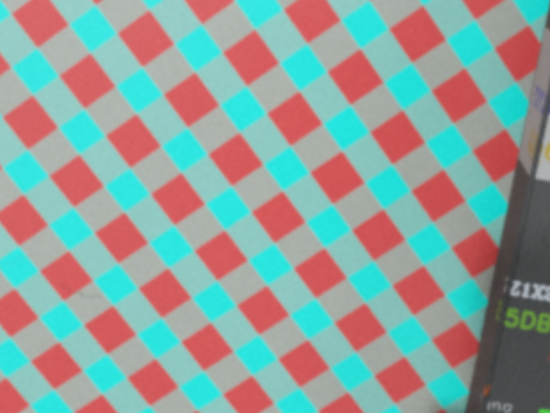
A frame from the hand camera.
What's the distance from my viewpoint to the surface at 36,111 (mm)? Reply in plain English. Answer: Estimated at 209 millimetres.
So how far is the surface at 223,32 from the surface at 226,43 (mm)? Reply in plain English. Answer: Roughly 2 millimetres.
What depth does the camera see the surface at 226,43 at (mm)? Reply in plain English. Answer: The surface at 226,43 sits about 200 millimetres away.
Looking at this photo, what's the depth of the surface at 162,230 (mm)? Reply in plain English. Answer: Looks like 213 millimetres.
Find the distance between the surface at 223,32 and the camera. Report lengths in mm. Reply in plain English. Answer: It's roughly 199 millimetres from the lens.
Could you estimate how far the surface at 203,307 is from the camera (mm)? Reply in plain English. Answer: 217 millimetres, roughly.
